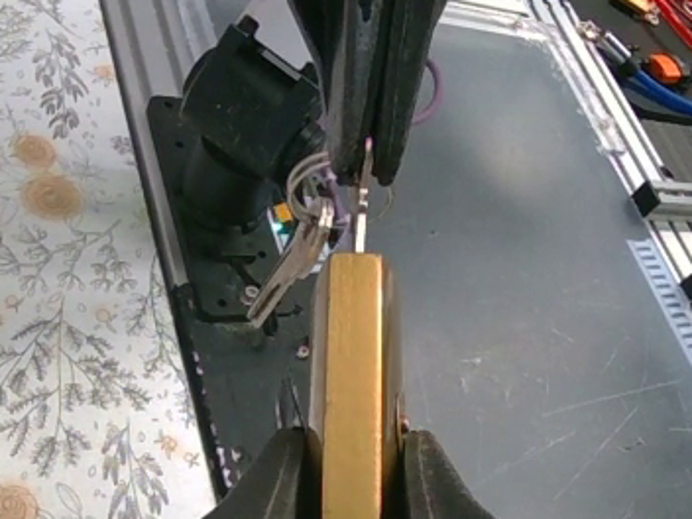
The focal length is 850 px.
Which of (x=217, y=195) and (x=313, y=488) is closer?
(x=313, y=488)

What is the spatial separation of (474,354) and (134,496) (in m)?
0.289

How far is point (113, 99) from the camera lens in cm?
65.8

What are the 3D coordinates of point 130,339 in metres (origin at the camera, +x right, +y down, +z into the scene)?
(-0.137, 0.052, 0.540)

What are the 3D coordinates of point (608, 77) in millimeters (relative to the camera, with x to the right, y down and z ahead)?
(312, -214, 1016)

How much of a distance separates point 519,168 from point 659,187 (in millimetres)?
156

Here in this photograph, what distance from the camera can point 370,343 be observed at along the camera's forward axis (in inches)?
5.02

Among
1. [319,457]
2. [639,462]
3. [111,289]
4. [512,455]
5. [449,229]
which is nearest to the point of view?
[319,457]

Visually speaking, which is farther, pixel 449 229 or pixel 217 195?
pixel 449 229

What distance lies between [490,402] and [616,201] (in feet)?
1.086

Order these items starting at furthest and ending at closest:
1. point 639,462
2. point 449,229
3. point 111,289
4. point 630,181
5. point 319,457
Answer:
point 630,181 → point 449,229 → point 639,462 → point 111,289 → point 319,457

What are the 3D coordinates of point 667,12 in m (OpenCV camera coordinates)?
(0.445, -0.338, 1.187)

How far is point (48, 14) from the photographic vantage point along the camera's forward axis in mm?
684

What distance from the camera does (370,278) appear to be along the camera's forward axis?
13.2 cm

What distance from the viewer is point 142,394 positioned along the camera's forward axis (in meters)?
0.520

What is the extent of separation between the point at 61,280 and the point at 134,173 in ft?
0.368

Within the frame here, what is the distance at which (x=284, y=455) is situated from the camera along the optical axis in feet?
0.413

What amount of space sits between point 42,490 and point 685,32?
104.8cm

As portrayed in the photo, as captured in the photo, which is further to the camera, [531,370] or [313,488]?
[531,370]

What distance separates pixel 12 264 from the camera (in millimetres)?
538

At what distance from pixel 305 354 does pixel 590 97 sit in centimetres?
54.7

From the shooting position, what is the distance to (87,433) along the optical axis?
1.610 feet

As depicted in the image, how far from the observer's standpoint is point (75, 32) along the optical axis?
0.685 meters
